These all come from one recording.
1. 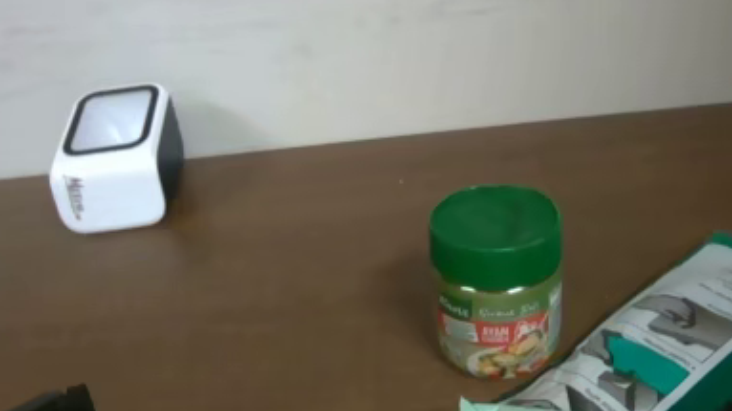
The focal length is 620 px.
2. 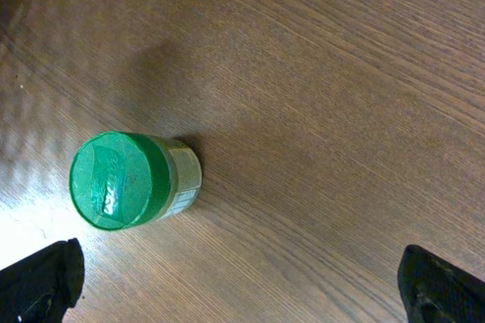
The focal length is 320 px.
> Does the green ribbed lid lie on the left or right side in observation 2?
left
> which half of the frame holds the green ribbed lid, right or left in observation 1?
right
